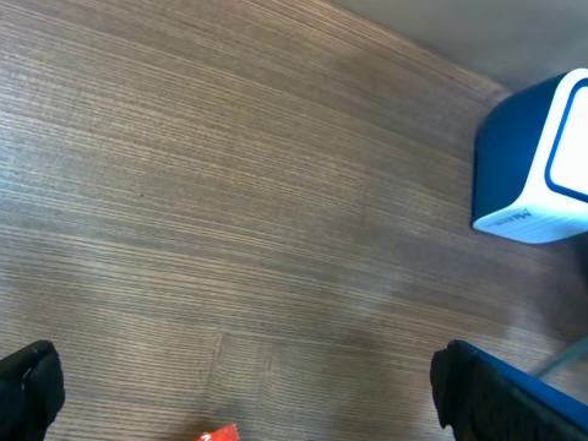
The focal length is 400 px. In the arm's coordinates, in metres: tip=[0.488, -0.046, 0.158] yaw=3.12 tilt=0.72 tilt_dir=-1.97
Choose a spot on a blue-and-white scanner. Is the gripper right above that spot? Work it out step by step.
Blue-and-white scanner: at (553, 154)
Spot straight below the gripper: (167, 325)
Gap right in the image ≈ 0.264 m
Gap up in the image ≈ 0.124 m
Image right, in the arm's axes = (cos(yaw), sin(yaw)) = (cos(3.12), sin(3.12)) = (-1.000, 0.022)
Image up, in the arm's axes = (-sin(yaw), cos(yaw)) = (-0.022, -1.000)
Move = gap right * image right + gap up * image up = 0.264 * (-1.000, 0.022) + 0.124 * (-0.022, -1.000) = (-0.267, -0.118) m
Target = tip + move = (0.488, -0.046) + (-0.267, -0.118) = (0.221, -0.164) m
Distance to move = sqrt((-0.267)^2 + (-0.118)^2) = 0.292 m
Lined up (within 0.02 m)? 0.292 >= 0.02, so no
